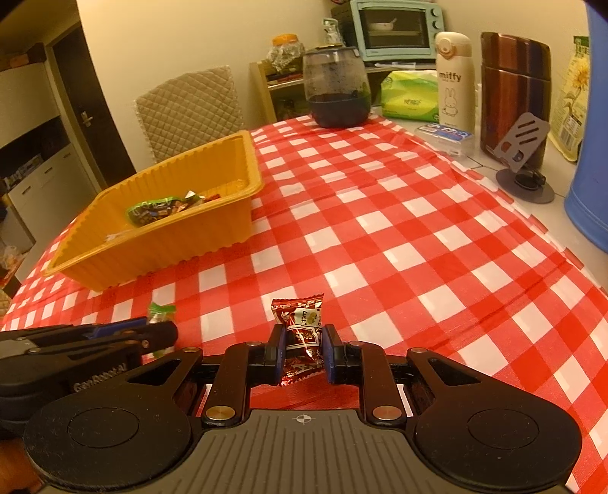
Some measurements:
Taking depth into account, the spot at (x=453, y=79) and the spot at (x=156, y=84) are 133.4 cm apart.
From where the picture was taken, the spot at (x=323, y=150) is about 43.9 cm away.
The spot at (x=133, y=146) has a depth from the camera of 121.7 cm.
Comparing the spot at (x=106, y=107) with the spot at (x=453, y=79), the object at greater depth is the spot at (x=106, y=107).
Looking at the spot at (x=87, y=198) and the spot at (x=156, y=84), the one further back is the spot at (x=87, y=198).
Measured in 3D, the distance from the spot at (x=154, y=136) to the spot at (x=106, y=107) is 218.0 cm.
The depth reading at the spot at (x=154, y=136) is 101.2 cm.
